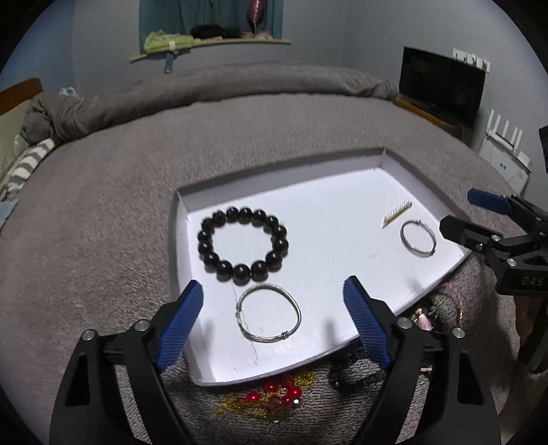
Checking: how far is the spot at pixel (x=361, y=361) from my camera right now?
118 mm
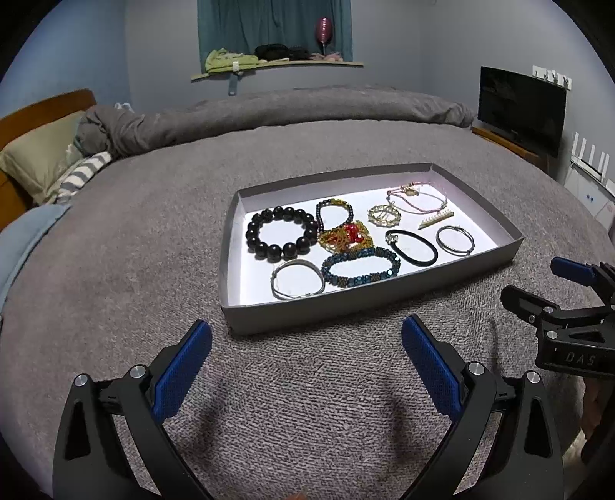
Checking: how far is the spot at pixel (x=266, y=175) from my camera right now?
390 mm
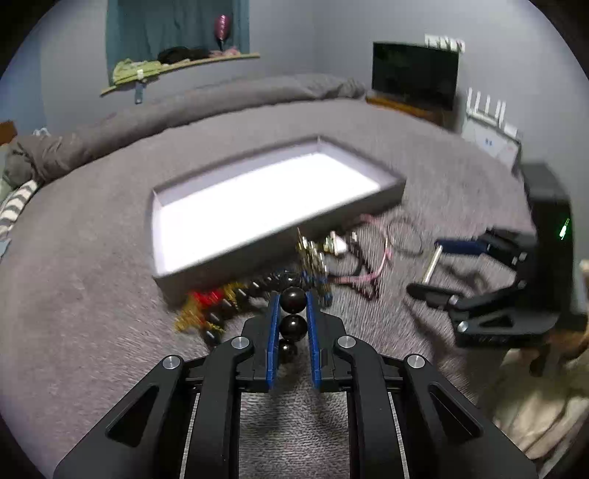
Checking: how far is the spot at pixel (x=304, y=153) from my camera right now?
367 mm
